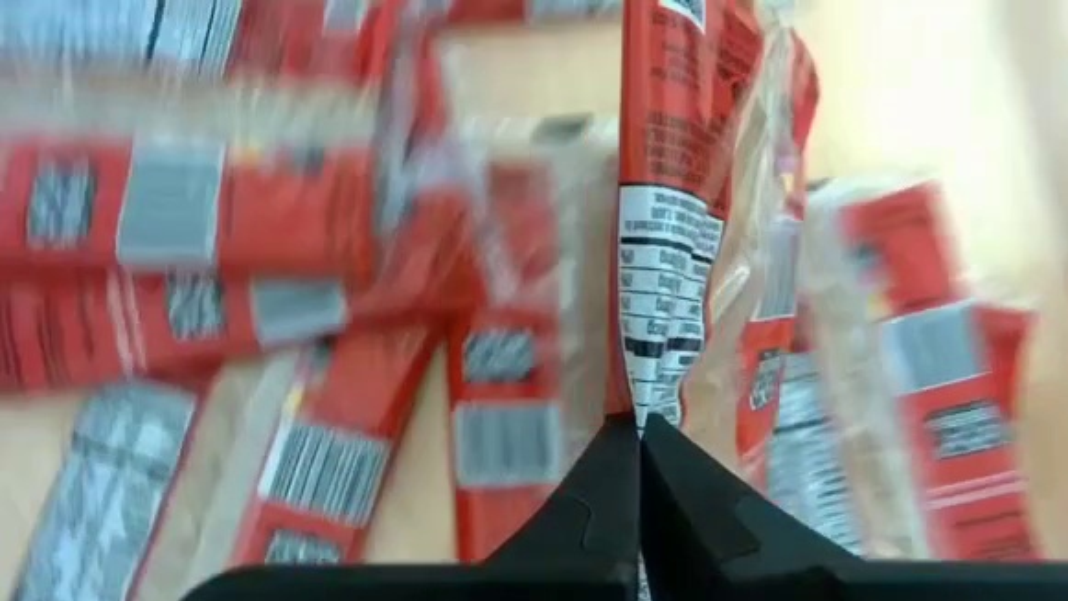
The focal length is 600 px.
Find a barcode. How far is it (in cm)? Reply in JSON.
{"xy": [508, 443], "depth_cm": 20.5}
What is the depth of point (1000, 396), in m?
0.216
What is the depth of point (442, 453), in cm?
21.6
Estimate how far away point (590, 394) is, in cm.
20.8
